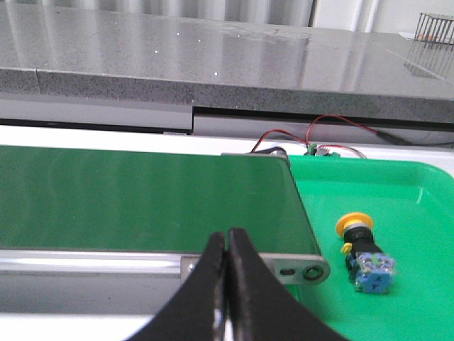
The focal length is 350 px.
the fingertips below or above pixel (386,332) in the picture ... above
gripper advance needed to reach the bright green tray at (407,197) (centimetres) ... 32
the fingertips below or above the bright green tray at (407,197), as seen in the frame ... below
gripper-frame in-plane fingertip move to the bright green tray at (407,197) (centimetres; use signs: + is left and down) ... -24, 13
